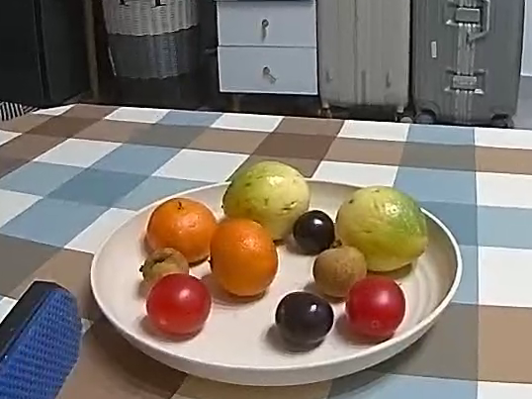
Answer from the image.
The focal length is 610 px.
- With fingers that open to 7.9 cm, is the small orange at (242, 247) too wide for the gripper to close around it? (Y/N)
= N
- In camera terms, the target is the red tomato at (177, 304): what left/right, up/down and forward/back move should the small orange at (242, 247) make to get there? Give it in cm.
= 2.9 left, 2.4 down and 3.0 back
